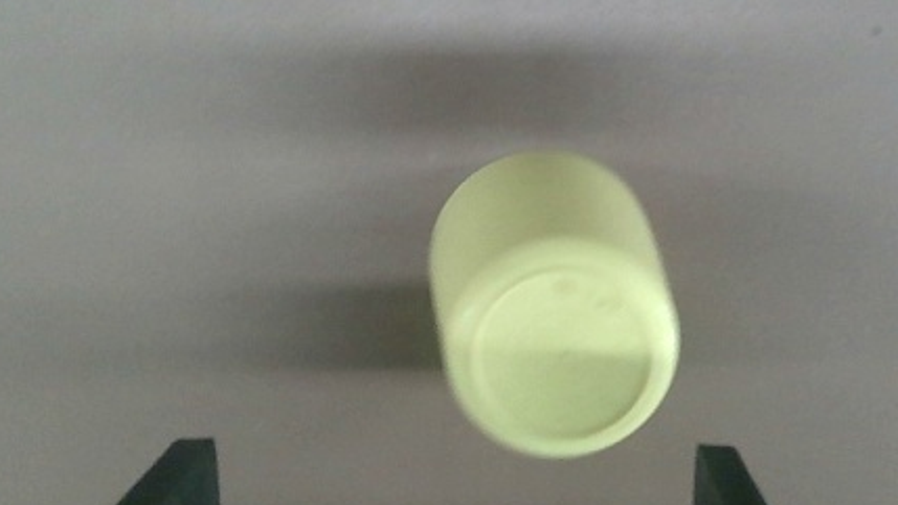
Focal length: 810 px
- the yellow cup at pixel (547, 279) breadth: 0.056 meters
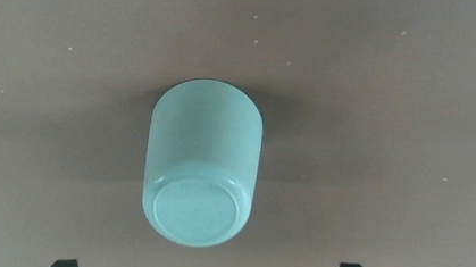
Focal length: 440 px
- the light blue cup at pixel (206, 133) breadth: 0.062 meters
